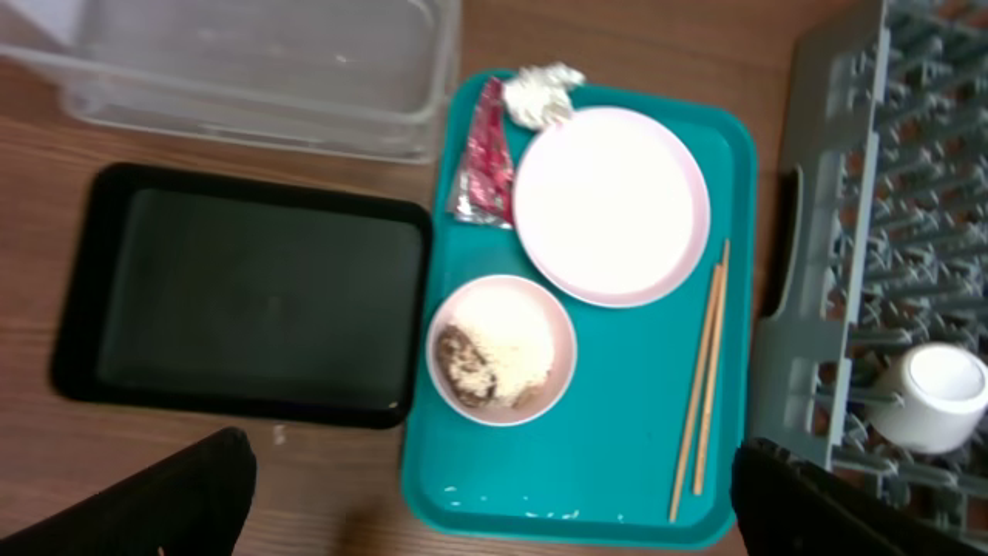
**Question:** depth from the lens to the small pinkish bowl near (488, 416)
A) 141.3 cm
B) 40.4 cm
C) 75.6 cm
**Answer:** B

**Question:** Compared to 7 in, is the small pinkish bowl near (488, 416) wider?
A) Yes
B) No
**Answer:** B

